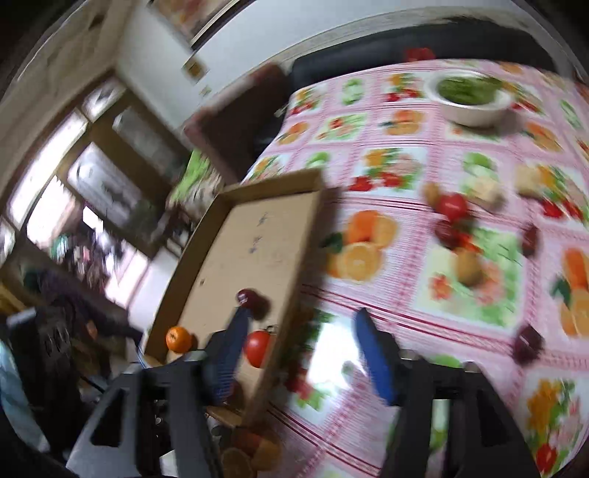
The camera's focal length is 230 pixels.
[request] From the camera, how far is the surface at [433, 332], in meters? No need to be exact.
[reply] 0.15
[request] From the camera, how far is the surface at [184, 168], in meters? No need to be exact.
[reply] 2.89
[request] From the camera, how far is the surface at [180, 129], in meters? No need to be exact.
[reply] 2.59
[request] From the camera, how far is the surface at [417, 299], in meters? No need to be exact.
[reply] 0.17
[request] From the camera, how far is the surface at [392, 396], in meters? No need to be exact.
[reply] 0.06
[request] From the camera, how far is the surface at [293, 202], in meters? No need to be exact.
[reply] 0.31
